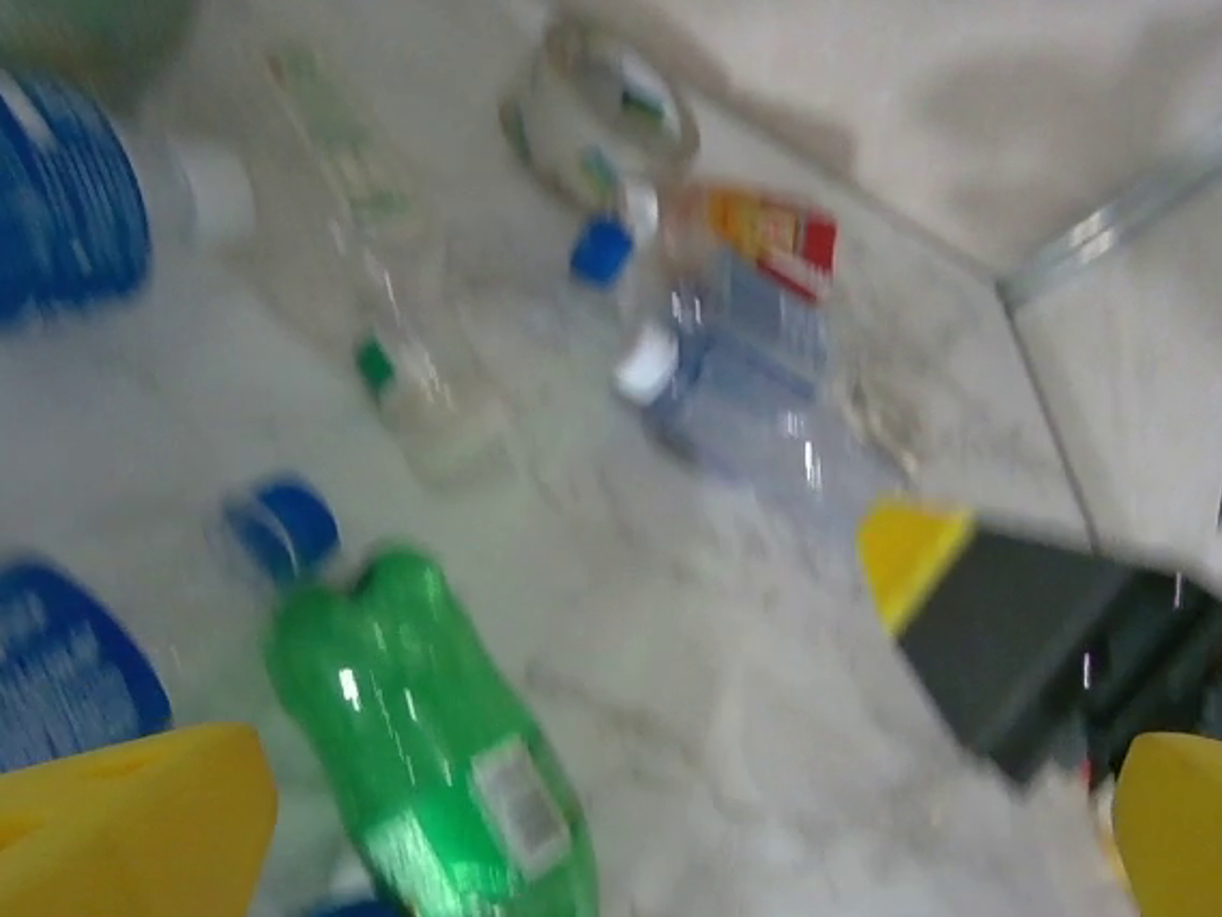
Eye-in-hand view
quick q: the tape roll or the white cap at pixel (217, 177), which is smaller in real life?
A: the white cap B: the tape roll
A
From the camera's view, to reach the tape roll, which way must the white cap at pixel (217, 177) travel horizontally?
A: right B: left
A
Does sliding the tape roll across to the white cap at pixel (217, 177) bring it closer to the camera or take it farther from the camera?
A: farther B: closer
B
